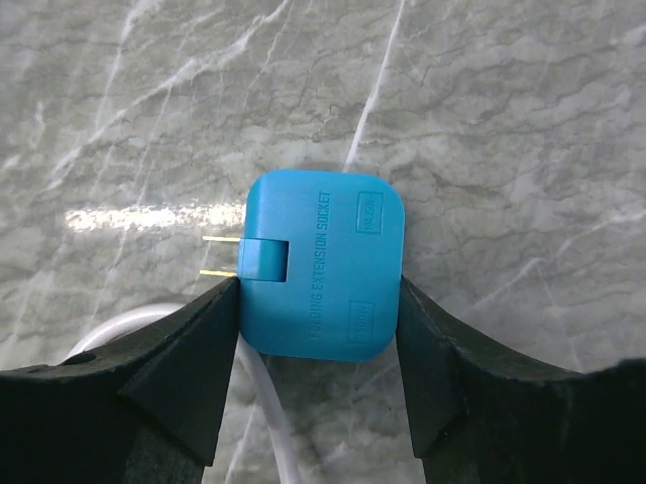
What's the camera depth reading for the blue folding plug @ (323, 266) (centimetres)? approx. 13.6 centimeters
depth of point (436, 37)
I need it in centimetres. approx. 16.1 centimeters
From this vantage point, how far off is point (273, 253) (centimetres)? approx. 13.8 centimeters
